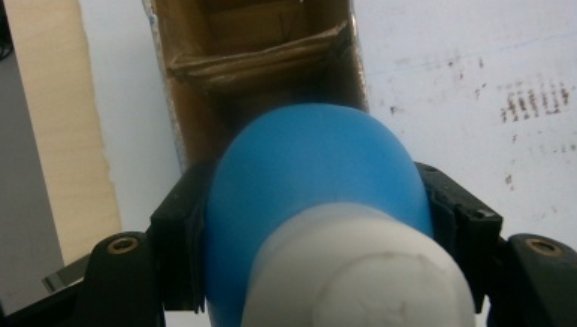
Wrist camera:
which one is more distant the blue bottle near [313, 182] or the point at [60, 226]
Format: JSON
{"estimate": "point at [60, 226]"}
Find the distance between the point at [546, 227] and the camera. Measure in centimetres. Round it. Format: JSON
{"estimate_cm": 35}
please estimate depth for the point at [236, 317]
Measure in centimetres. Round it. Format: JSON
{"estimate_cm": 8}
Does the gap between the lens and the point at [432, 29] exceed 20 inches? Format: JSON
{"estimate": false}
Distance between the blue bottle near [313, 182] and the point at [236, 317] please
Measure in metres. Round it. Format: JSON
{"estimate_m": 0.04}
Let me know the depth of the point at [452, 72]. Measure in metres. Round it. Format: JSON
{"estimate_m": 0.34}
